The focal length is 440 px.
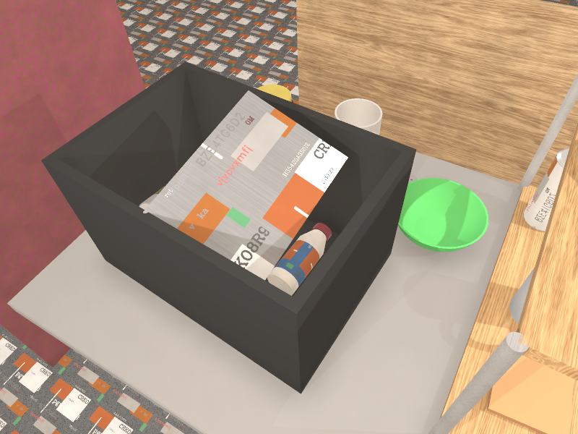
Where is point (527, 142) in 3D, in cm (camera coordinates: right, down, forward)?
(58.1, -18.3, 106.6)

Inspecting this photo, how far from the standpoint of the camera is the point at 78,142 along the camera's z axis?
0.559 metres

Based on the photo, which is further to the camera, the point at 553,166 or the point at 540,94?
the point at 540,94

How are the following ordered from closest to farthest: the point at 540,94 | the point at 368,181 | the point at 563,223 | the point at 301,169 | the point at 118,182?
the point at 563,223 → the point at 301,169 → the point at 368,181 → the point at 118,182 → the point at 540,94

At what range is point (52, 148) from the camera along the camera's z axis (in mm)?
987

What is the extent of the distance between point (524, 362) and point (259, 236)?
37.7 centimetres

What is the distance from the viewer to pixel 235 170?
1.686 ft

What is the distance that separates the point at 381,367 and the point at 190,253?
0.306m

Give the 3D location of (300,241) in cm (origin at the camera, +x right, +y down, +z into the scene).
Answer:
(1.8, 3.7, 66.0)

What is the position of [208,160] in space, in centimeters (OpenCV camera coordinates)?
(-9.4, -6.6, 51.1)

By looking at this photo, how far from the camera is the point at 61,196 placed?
1.058 m

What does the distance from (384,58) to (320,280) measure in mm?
855

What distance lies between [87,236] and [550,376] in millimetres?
716

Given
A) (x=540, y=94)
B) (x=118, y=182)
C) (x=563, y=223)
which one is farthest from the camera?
(x=540, y=94)

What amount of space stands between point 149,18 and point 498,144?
7.337 feet

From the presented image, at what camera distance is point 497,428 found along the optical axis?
0.515m

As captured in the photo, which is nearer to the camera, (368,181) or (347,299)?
(347,299)

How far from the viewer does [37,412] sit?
1.170 metres

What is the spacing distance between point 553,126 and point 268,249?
48.9cm

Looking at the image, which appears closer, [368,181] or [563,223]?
[563,223]

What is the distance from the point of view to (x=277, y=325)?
1.447 feet

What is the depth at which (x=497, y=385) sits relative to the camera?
0.540 metres

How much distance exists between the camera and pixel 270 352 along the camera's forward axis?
1.702 feet
